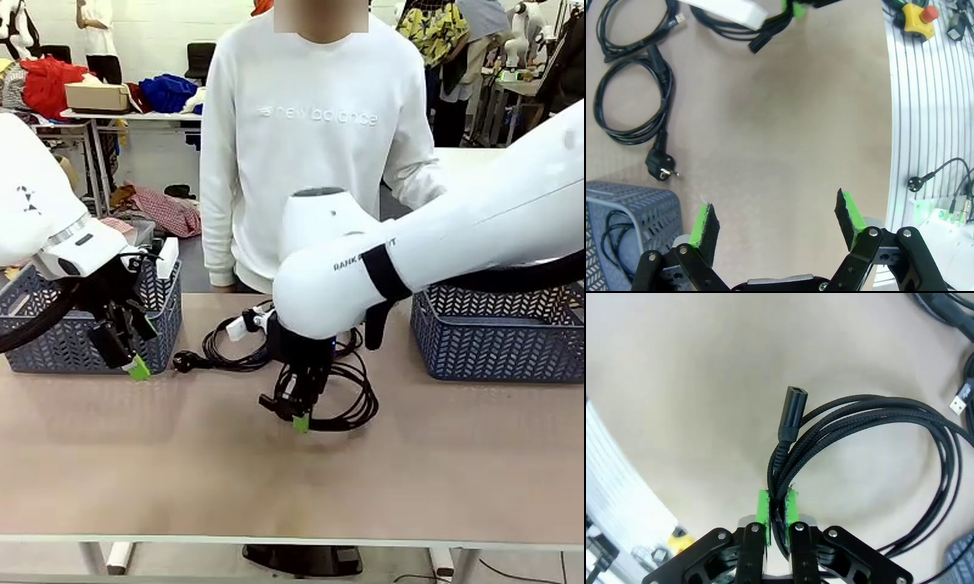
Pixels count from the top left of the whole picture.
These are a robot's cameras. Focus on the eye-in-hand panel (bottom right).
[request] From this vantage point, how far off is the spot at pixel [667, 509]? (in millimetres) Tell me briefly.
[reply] The spot at pixel [667, 509] lies at roughly 234 mm from the camera.
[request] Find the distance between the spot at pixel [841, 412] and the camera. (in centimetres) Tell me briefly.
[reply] From where the picture was taken, the spot at pixel [841, 412] is about 12.9 cm away.
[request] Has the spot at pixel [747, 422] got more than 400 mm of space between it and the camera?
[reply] No.
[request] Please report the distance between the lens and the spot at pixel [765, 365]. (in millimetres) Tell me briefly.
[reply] The spot at pixel [765, 365] is at a depth of 158 mm.
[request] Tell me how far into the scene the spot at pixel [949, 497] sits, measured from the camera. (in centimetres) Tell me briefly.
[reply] Measured from the camera, the spot at pixel [949, 497] is 20.0 cm away.
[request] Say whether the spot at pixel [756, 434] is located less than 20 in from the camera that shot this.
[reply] Yes.
